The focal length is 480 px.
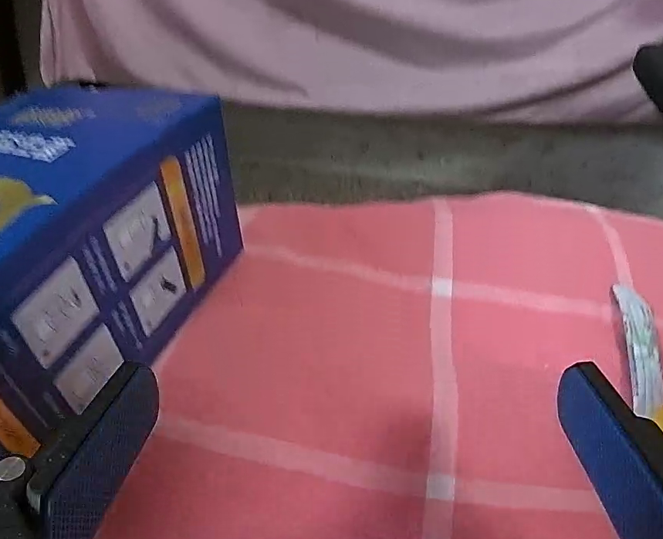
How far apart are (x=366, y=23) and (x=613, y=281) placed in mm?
755

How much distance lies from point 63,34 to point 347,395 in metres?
0.973

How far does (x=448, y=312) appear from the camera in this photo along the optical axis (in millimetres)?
192

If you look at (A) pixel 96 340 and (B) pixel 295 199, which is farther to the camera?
(B) pixel 295 199

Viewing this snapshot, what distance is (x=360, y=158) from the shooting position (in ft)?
3.639

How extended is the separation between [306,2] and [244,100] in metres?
0.237

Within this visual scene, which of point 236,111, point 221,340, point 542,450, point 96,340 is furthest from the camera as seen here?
point 236,111

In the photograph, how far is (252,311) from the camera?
0.592ft

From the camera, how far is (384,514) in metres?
0.123

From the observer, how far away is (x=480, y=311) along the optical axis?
194mm

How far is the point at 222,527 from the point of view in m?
0.116

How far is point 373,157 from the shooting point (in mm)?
1102

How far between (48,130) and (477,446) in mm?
175

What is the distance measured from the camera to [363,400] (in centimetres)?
15.5

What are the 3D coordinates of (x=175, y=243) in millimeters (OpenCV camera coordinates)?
(-51, -8, 149)

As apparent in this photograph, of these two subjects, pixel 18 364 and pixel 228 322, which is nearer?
pixel 18 364

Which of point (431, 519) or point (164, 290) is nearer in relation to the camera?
point (431, 519)

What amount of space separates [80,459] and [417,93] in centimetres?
91.9

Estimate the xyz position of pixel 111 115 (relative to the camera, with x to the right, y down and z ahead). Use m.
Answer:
(-0.072, -0.049, 0.136)

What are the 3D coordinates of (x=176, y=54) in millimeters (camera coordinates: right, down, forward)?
(-318, -426, 848)

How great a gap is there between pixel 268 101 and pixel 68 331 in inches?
34.63

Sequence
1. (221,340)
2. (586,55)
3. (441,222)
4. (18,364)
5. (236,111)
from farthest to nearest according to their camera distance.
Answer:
(236,111)
(586,55)
(441,222)
(221,340)
(18,364)

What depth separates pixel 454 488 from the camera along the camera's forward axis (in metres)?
0.131
